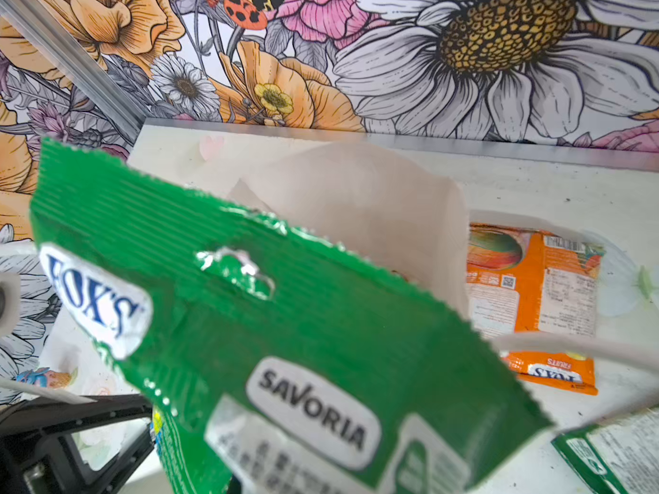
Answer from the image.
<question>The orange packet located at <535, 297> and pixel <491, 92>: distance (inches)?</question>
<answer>8.5 inches</answer>
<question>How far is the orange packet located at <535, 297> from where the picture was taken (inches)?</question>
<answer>13.8 inches</answer>
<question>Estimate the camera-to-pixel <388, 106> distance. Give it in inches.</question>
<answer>18.3 inches</answer>
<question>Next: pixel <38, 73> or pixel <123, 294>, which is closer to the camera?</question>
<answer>Pixel <123, 294></answer>
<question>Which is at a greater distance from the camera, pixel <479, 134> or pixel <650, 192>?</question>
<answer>Pixel <479, 134></answer>
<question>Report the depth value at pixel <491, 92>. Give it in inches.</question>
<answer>16.2 inches</answer>
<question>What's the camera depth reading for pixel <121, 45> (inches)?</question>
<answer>19.2 inches</answer>
